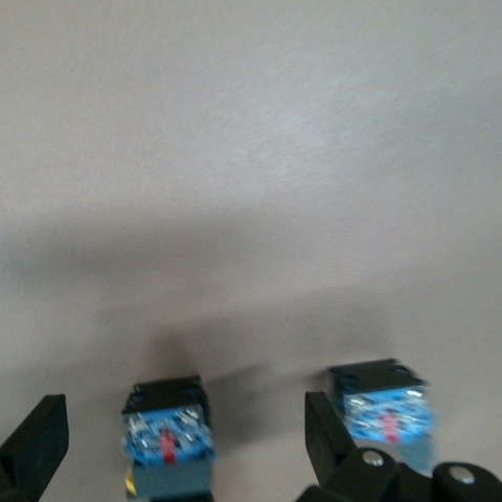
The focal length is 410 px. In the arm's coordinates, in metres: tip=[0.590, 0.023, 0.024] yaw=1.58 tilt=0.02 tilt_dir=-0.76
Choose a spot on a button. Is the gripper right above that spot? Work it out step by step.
Button: at (170, 439)
Going straight down, the gripper lands at: (186, 399)
Offset right in the picture ~ -0.006 m
Offset up in the picture ~ -0.011 m
Picture right, in the arm's axes = (cos(yaw), sin(yaw)) = (cos(1.58), sin(1.58)) = (-0.009, 1.000)
Picture up, in the arm's axes = (-sin(yaw), cos(yaw)) = (-1.000, -0.009)
Move = offset right * picture right + offset up * picture up = -0.006 * (-0.009, 1.000) + (-0.011) * (-1.000, -0.009) = (0.011, -0.006) m
Goal = tip + move = (0.590, 0.023) + (0.011, -0.006) = (0.601, 0.017) m
Length of the move = sqrt(0.011**2 + (-0.006)**2) = 0.013 m
Lined up (within 0.02 m)? 0.013 < 0.02, so yes
